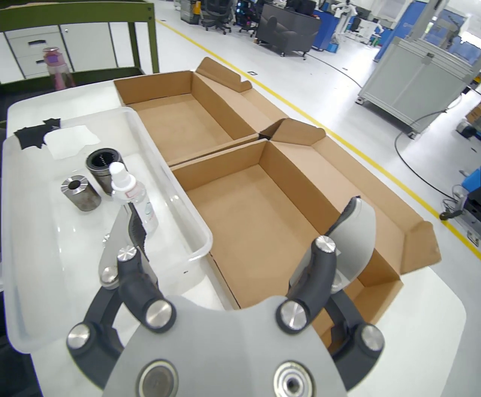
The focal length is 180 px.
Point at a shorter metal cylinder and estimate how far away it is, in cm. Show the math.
Position in the image: (77, 189)
Edge pixels: (67, 178), (96, 207)
Apparent size = sqrt((96 - 67)^2 + (207 - 178)^2) = 41 px
Actual size: about 6.2 cm
Distance from the camera = focal length * actual size / apparent size = 180 * 6.2 / 41 = 27.2 cm
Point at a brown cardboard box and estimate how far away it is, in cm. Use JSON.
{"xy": [197, 113], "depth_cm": 50.5}
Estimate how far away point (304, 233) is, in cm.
34.0
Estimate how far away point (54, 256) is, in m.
0.253
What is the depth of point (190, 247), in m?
0.293
